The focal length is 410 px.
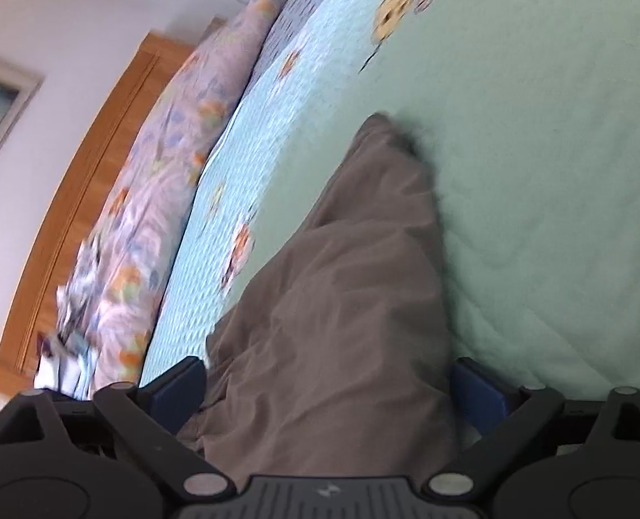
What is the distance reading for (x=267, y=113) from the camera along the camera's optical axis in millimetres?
693

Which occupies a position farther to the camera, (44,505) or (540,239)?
(540,239)

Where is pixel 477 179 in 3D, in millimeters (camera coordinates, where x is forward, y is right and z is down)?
(177, 71, -36)

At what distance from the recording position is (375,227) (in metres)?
0.180

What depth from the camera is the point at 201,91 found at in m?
1.242

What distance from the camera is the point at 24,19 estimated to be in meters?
1.530

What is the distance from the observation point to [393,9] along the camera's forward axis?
355 millimetres

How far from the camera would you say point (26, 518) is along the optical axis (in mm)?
41

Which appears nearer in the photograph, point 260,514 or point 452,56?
point 260,514

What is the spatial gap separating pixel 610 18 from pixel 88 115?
205.9 centimetres

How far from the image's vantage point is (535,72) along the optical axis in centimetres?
16.2

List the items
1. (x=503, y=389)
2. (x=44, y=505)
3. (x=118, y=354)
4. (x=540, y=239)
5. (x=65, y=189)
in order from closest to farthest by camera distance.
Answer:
(x=44, y=505) → (x=503, y=389) → (x=540, y=239) → (x=118, y=354) → (x=65, y=189)

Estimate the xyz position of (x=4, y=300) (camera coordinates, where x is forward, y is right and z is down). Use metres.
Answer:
(1.349, -1.295, 0.164)

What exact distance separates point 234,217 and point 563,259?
533 mm

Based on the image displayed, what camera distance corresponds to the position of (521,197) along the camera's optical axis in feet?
0.493

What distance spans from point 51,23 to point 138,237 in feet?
5.366

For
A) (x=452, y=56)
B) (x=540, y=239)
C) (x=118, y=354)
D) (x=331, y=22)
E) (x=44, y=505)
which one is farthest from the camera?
(x=118, y=354)

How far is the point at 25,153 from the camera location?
1.490m

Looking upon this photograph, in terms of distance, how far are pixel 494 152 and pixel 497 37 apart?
0.082m

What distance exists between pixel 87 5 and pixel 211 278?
7.070 feet

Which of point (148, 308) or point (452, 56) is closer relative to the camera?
point (452, 56)

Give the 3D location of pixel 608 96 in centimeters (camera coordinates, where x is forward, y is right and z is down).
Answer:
(12.2, 10.8, -6.2)

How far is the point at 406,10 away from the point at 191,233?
30.48 inches
